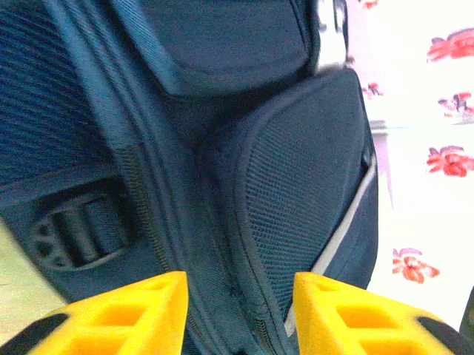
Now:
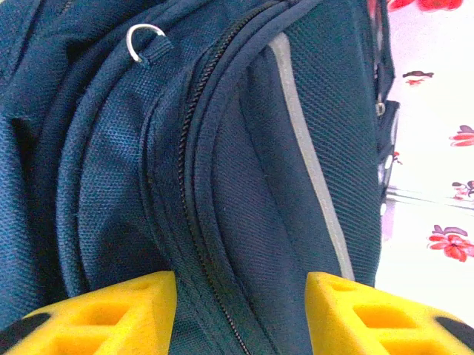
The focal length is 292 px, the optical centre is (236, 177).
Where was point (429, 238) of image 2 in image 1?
[427, 162]
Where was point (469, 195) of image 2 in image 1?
[457, 110]
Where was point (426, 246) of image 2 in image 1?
[425, 171]
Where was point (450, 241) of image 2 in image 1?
[448, 160]
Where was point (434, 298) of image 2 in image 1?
[441, 219]
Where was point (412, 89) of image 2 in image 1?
[370, 11]
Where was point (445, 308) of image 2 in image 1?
[454, 226]
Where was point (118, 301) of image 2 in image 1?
on the gripper
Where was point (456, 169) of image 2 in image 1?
[438, 85]
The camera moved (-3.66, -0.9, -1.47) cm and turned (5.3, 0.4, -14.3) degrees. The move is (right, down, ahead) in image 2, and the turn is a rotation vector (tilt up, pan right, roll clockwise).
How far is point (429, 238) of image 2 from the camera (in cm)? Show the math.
Match in image 1: (427, 162)
Lens distortion: small
Corrected for the turn = (427, 162) rotated by (-5.3, -0.4, 14.3) degrees = (420, 236)
Parallax in x = 420 - 429 = -9 px, too small to triangulate
Estimated depth ≈ 75.3 cm
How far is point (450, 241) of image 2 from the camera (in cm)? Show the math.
Match in image 1: (448, 160)
Lens distortion: small
Corrected for the turn = (448, 160) rotated by (-5.3, -0.4, 14.3) degrees = (441, 240)
Parallax in x = 441 - 450 = -9 px, too small to triangulate
Estimated depth ≈ 73.1 cm
